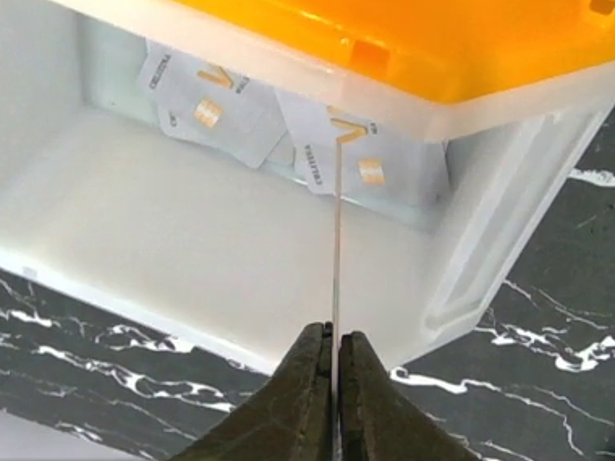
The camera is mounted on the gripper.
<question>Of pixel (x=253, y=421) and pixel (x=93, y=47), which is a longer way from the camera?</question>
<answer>Pixel (x=93, y=47) is the farther one.</answer>
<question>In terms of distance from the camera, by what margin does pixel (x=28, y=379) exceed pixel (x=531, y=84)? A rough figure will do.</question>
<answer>The gap is 35 cm.</answer>
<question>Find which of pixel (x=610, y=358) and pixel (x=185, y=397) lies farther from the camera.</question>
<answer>Probably pixel (x=185, y=397).</answer>
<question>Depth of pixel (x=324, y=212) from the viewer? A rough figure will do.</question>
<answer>Somewhere near 26 cm.</answer>
